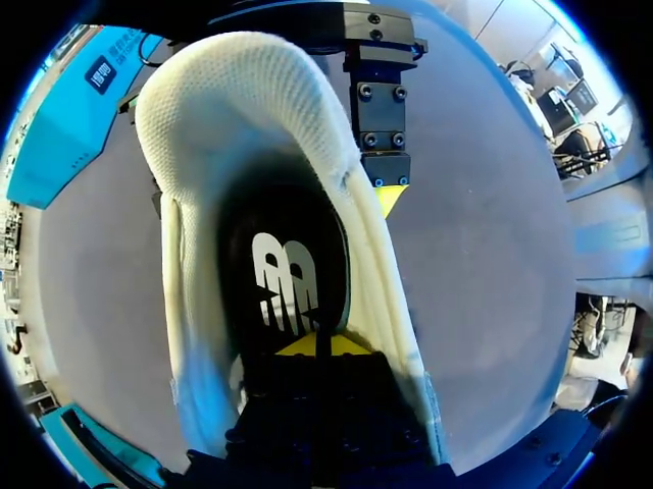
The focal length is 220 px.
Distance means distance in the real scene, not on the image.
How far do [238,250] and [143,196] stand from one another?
0.133 metres

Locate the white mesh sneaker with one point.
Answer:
[193, 153]

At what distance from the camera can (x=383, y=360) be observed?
7.4 cm

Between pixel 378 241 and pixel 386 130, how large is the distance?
0.047 meters

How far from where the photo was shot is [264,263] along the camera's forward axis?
10.3 cm

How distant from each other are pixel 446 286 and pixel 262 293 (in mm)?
127

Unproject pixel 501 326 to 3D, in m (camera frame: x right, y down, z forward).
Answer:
(0.163, 0.071, 0.139)

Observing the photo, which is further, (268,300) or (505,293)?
(505,293)

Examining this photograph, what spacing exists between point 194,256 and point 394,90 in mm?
97

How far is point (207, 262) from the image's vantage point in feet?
0.248

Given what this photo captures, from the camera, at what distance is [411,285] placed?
0.139 meters

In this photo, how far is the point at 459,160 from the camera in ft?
0.496

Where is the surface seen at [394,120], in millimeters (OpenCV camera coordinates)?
(27, -50, 70)

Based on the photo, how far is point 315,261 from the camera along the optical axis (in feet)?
0.344

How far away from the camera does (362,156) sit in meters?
0.075

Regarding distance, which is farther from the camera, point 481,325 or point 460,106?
point 460,106

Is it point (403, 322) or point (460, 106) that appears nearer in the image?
point (403, 322)

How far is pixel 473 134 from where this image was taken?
0.156 m
